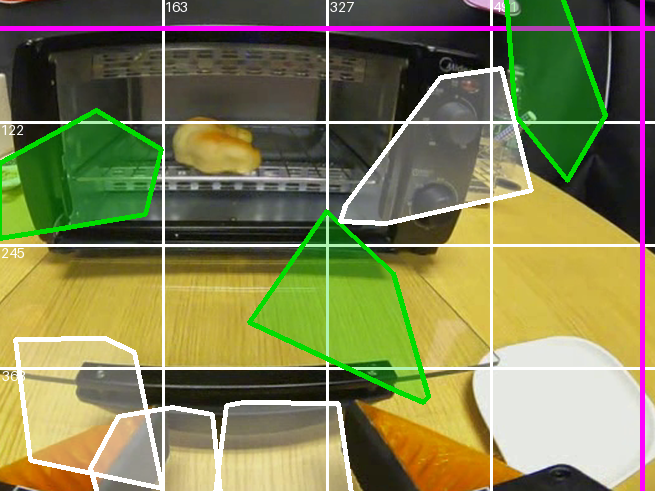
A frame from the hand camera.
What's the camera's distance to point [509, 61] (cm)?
Looks like 68.7 cm.
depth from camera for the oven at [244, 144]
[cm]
Estimated at 26.9 cm.
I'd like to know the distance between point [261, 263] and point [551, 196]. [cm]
Roughly 48.1 cm.
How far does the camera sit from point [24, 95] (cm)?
That's 17.8 cm.
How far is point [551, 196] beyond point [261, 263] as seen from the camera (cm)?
I'd say 25.0 cm.
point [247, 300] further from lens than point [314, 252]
no
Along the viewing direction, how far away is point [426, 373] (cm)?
Roughly 21.3 cm from the viewpoint.
